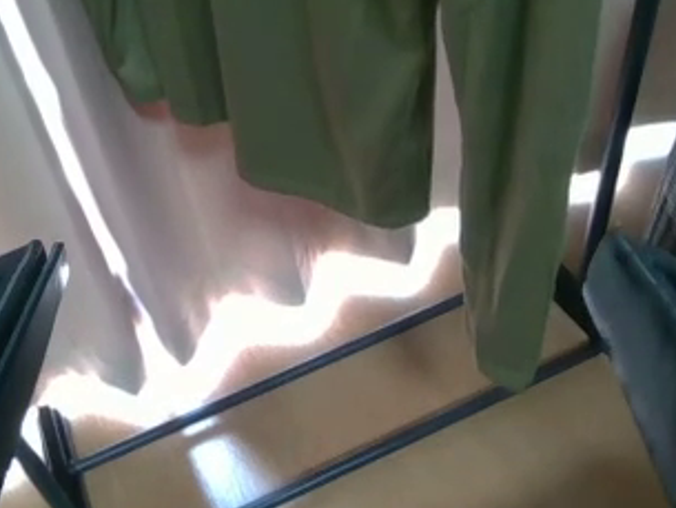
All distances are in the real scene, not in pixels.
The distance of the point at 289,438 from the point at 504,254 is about 48.8 cm.
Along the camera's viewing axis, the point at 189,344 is 100.6 cm out.
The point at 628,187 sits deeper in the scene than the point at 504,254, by 64.5 cm.
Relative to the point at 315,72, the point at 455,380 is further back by 39.8 cm.
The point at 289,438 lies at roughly 93.7 cm from the camera.
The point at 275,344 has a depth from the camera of 103.7 cm.
